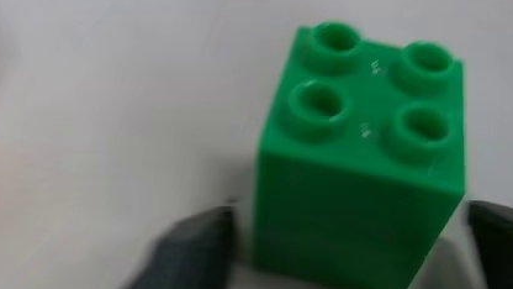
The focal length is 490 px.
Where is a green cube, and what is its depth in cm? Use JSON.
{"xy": [360, 188], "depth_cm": 7.9}
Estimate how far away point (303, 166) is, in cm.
7.8
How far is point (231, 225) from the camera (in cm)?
9.9
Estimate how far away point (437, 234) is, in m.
0.08
